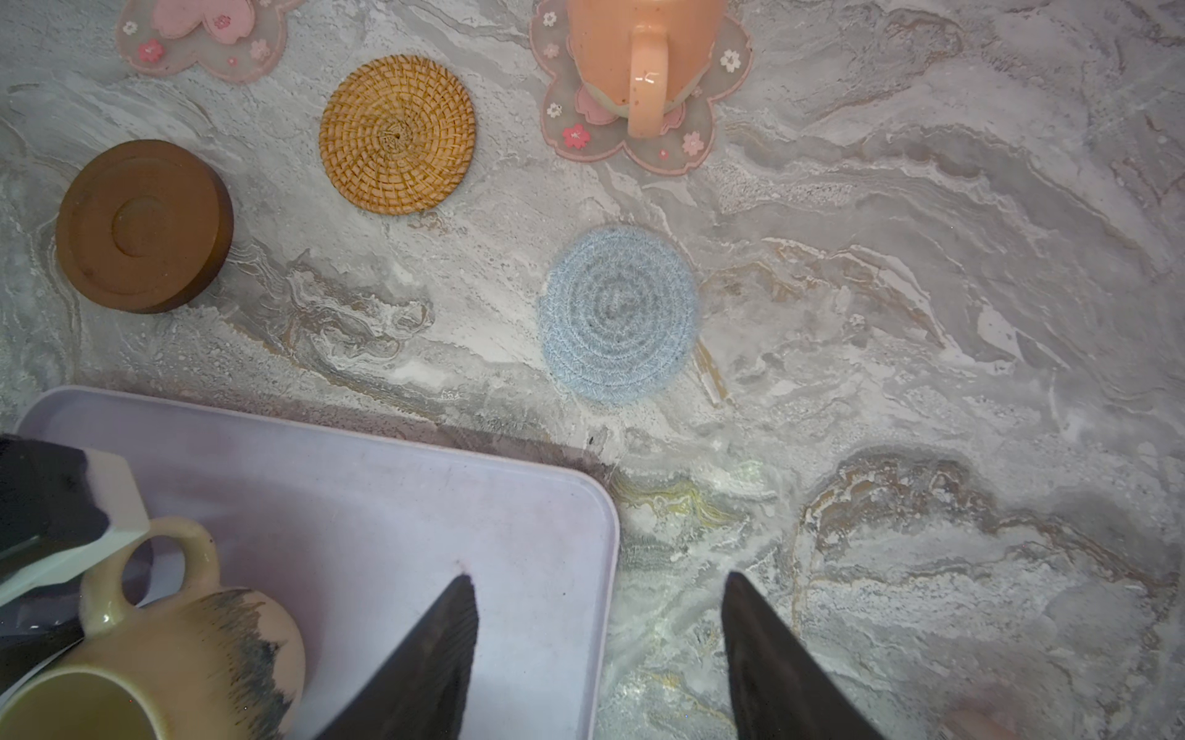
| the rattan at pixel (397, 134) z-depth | 11.2 inches |
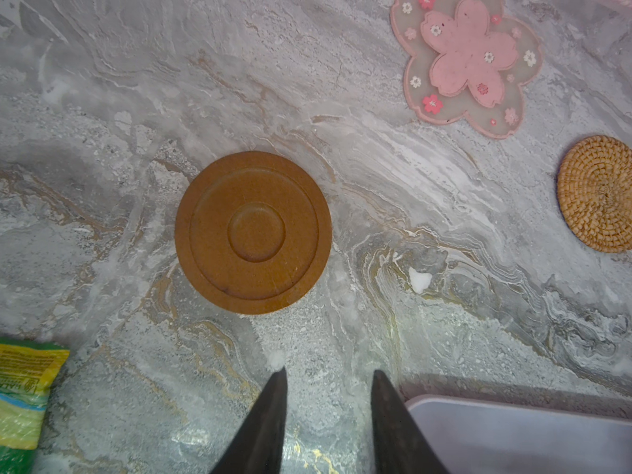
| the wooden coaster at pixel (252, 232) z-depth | 7.7 inches |
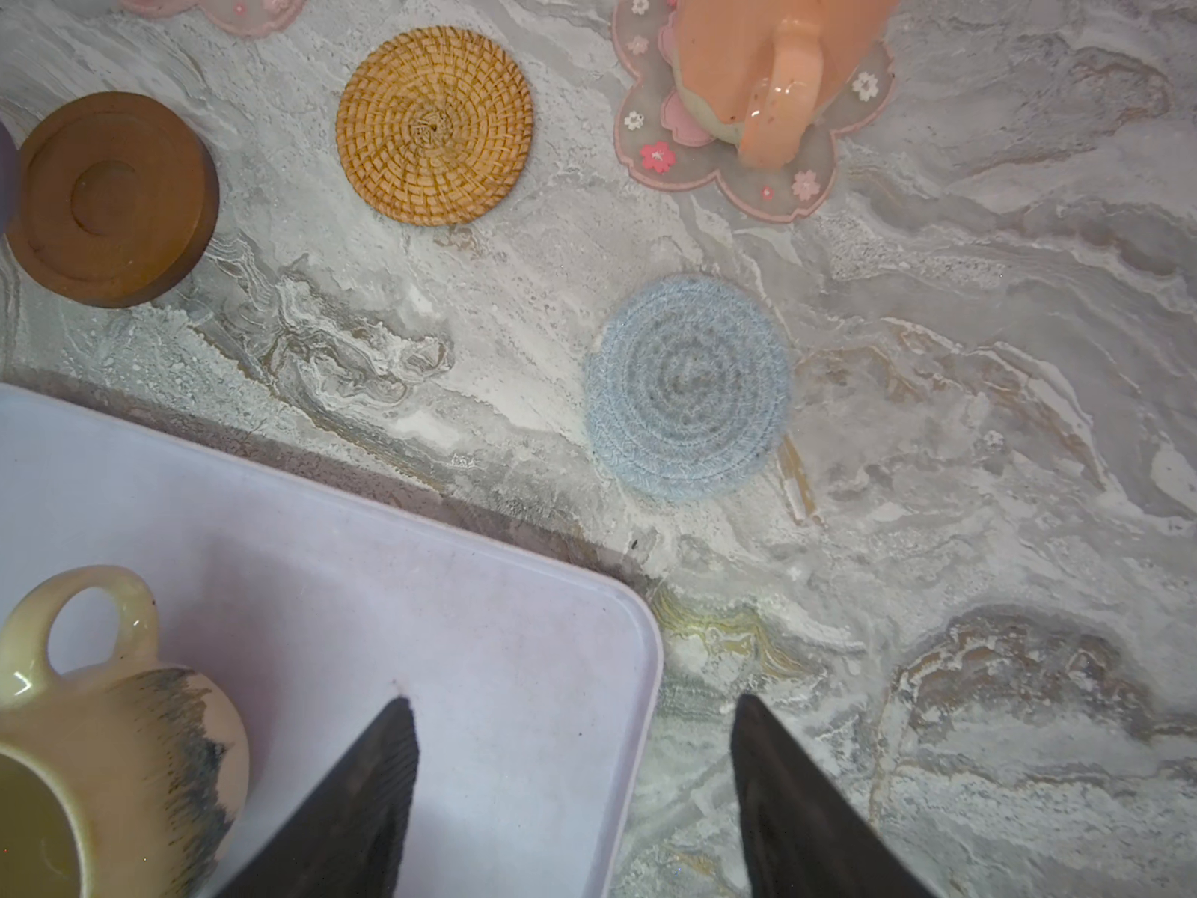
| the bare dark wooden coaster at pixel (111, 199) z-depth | 10.7 inches |
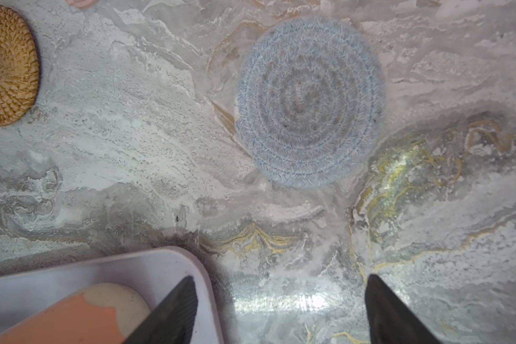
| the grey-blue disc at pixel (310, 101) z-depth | 6.5 inches |
